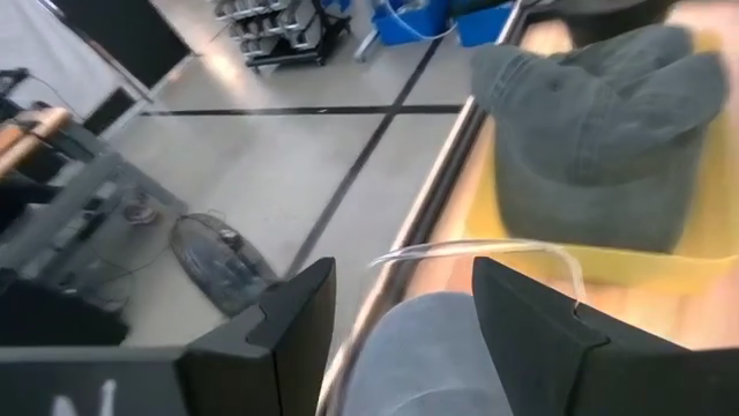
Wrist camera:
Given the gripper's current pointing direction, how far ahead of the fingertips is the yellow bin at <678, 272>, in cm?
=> Around 14 cm
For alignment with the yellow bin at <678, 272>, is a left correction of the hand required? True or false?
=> False
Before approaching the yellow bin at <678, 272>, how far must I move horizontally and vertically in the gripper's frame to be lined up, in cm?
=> 21 cm right / 8 cm down
